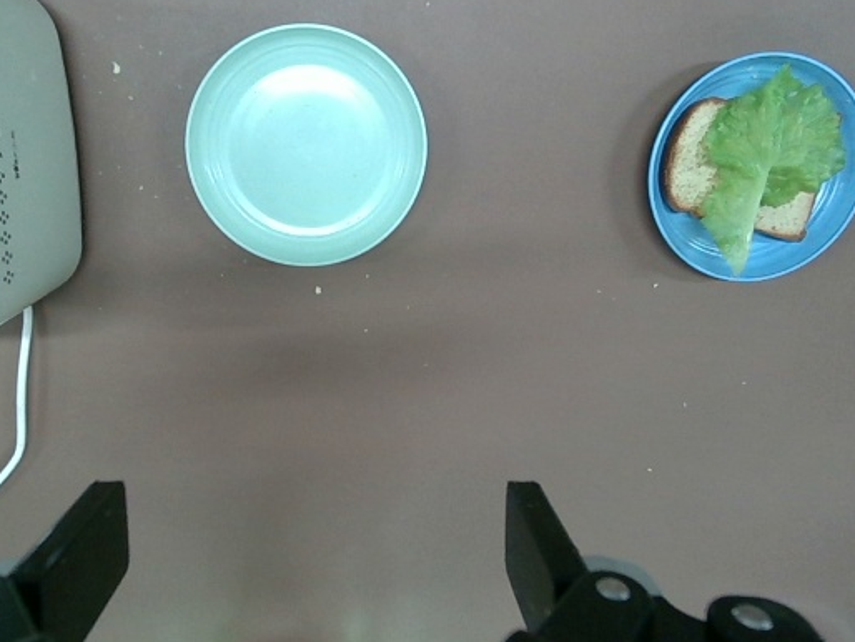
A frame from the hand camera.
Q1. For the toaster to stay on its side of the gripper but get farther away, must it move left or right in the camera's view?
A1. left

Q2. To keep the toaster in the shot while discarding one half, right or left, which half goes?
A2. right

